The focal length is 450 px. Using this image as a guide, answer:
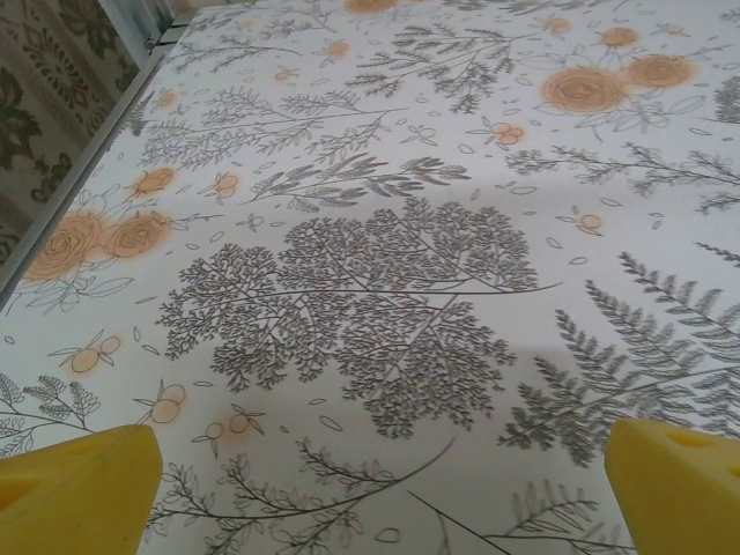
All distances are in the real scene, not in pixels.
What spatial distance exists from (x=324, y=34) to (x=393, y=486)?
0.298 metres

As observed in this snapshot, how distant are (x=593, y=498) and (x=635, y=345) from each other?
0.054m

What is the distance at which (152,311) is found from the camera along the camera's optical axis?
0.636 ft

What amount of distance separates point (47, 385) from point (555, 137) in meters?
0.250

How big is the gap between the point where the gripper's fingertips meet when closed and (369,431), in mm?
59

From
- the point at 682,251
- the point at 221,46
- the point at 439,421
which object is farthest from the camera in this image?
the point at 221,46

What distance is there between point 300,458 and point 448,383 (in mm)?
56

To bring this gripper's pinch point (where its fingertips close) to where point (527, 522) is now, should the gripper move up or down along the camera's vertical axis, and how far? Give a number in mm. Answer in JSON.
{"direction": "down", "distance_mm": 36}

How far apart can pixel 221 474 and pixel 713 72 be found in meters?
0.294

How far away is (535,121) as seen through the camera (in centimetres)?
22.7

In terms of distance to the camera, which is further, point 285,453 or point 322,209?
point 322,209

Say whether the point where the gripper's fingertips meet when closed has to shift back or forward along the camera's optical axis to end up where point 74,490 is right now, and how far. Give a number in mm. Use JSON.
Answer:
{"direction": "back", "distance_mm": 24}

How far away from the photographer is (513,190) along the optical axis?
0.203 m

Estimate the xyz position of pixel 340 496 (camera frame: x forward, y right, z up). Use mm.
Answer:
(140, -10, -68)

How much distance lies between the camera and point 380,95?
0.855 ft

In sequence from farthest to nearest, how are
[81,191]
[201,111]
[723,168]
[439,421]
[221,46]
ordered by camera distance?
[221,46]
[201,111]
[81,191]
[723,168]
[439,421]

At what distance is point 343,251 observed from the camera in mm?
197

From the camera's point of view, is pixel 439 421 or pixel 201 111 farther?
pixel 201 111

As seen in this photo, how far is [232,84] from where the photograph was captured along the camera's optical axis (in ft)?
0.964

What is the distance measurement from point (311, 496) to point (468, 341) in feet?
0.244

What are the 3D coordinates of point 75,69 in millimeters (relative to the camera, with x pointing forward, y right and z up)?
(354, -237, 165)

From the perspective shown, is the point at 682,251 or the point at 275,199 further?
the point at 275,199

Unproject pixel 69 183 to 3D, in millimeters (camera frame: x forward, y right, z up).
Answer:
(264, -180, 56)

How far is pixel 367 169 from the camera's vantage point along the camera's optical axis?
0.740 feet

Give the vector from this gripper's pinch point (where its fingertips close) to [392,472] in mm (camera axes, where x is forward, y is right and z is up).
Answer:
(48, 4, -27)

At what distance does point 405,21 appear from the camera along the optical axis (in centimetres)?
30.8

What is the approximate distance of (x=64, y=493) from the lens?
6.7 cm
